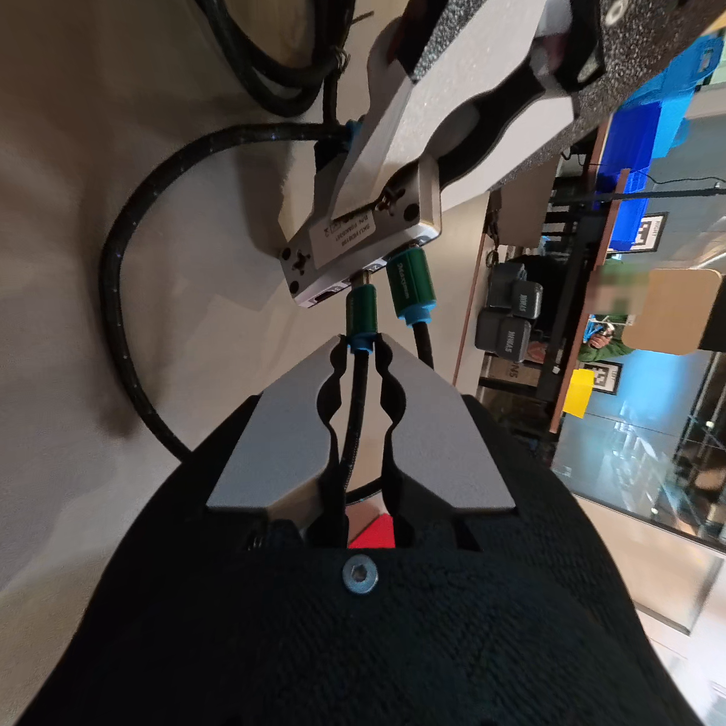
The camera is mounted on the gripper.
The camera sees the empty port seen at (325, 296) at a depth of 0.173 m.
The distance between the lens and the green hdmi plug seen at (360, 310) is 0.143 m.
The z-distance from the camera to point (720, 487) is 2.822 m.
Seen from the camera, point (272, 413) lies at a depth of 0.088 m.
distance from the green hdmi plug seen at (360, 310) to point (720, 487) is roughly 4.422 m
The image puts point (171, 587) at a depth of 0.052 m.
Measured from the camera, point (701, 287) is 1.190 m away.
In camera coordinates, point (384, 108) has a depth of 0.109 m.
